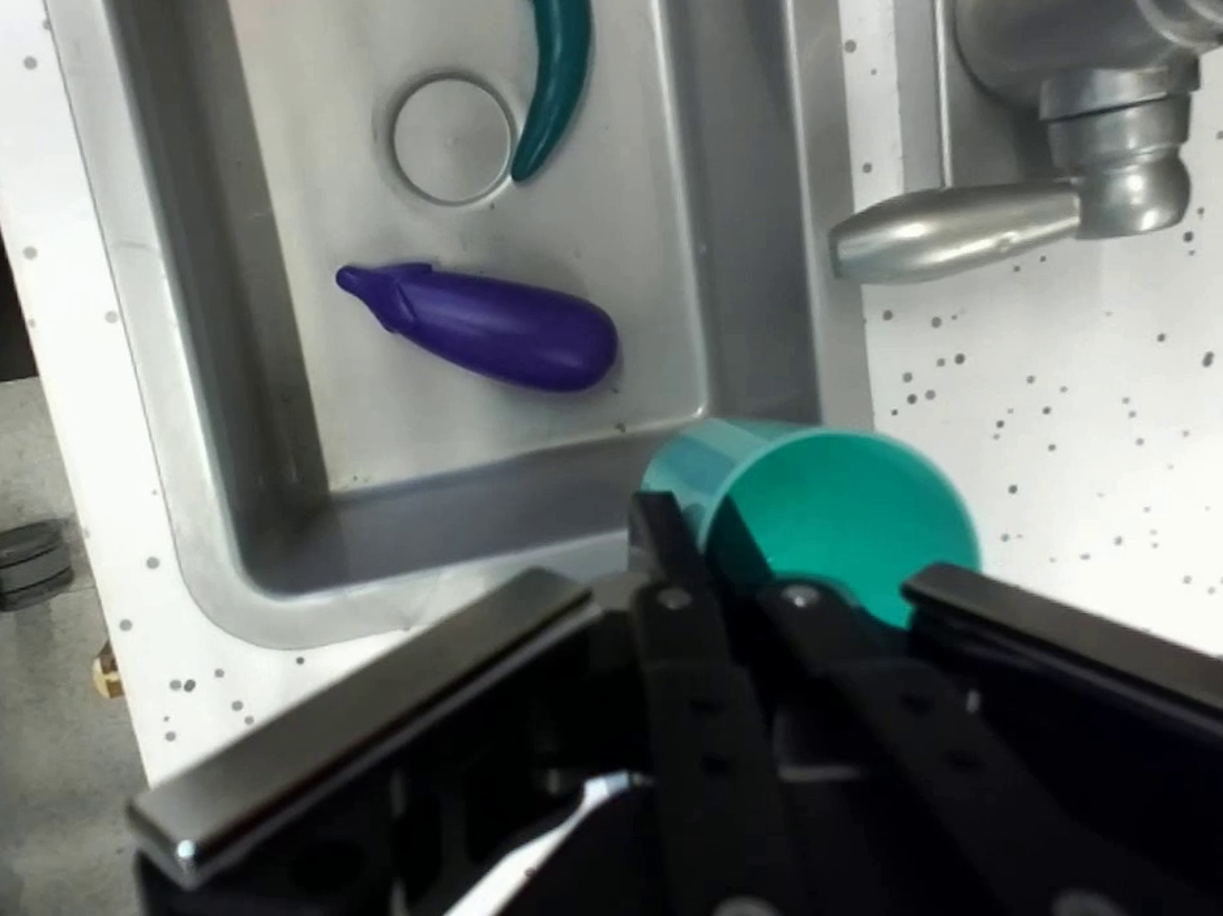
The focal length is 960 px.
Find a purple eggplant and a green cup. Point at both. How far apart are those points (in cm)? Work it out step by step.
Purple eggplant: pixel (521, 333), depth ≈ 27.6 cm
Green cup: pixel (812, 503), depth ≈ 18.9 cm
Gap across the image ≈ 7.3 cm
Depth gap = 27.6 − 18.9 = 8.7 cm
Straight-line distance = √(gap across the image² + depth gap²) = √(7.3² + 8.7²) = 11.4 cm
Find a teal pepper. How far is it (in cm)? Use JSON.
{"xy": [539, 137], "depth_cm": 27.4}
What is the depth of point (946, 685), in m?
0.097
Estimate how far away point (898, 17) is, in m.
0.235
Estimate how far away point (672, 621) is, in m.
0.116
